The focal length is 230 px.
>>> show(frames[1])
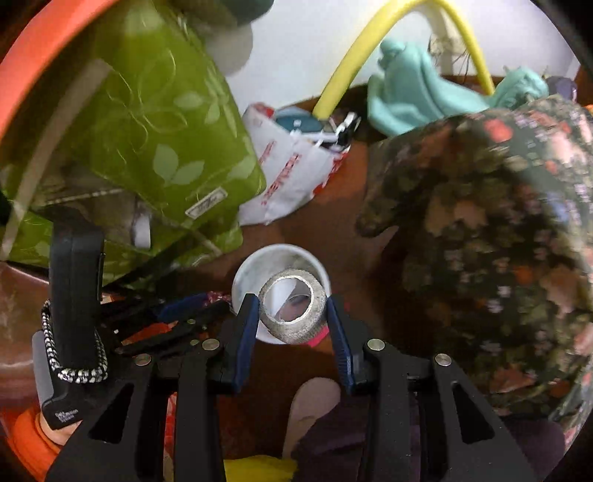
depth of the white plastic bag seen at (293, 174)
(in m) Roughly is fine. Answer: approximately 0.53 meters
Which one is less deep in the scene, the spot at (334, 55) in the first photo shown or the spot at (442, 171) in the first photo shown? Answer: the spot at (442, 171) in the first photo shown
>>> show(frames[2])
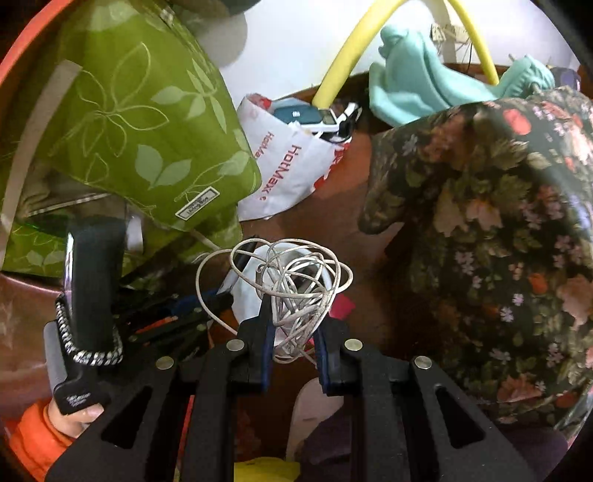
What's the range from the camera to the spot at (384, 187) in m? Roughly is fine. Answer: approximately 0.25 meters
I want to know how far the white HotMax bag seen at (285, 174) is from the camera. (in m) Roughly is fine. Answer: approximately 0.52 meters
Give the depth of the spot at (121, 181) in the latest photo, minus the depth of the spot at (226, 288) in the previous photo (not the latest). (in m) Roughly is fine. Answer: -0.46 meters
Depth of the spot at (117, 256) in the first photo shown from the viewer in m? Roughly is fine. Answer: approximately 0.29 meters
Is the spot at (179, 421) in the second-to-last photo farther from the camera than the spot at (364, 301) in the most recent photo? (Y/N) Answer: N
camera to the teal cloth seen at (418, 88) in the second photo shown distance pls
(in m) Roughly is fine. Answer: approximately 0.43 meters
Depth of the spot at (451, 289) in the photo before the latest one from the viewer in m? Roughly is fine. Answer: approximately 0.21 meters
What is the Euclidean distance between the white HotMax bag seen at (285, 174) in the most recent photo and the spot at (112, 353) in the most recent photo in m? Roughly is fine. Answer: approximately 0.49 meters
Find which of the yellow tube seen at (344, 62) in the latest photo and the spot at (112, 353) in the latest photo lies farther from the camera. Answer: the yellow tube seen at (344, 62) in the latest photo
